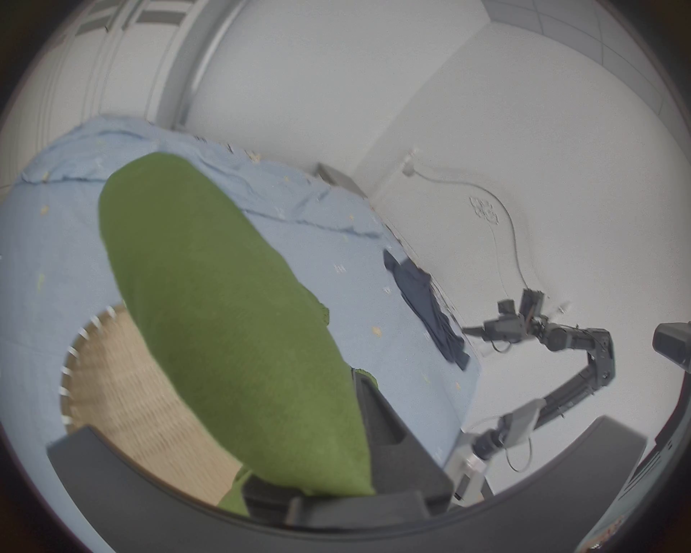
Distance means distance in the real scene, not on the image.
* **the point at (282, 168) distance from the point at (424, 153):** 105 cm.
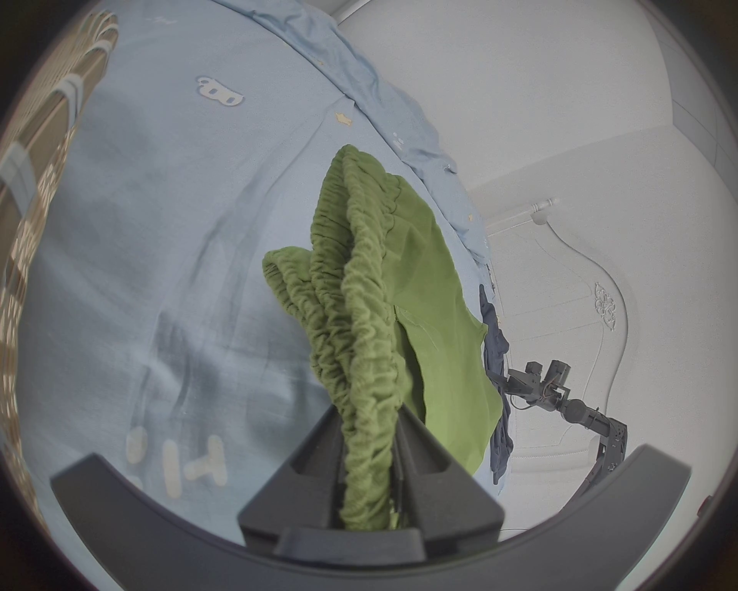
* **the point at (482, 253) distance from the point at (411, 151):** 50 cm.
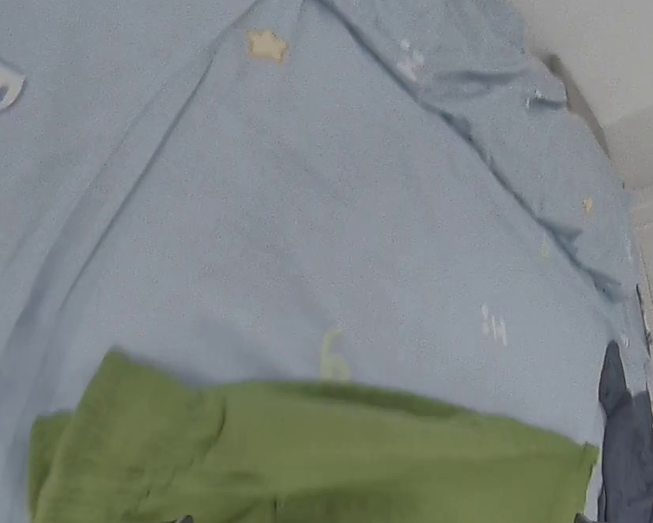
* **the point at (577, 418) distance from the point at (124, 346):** 51 cm.
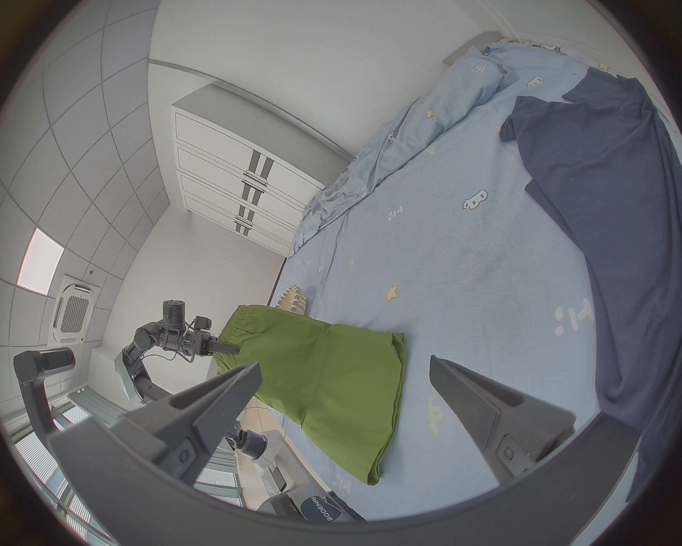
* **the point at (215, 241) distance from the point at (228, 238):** 26 cm.
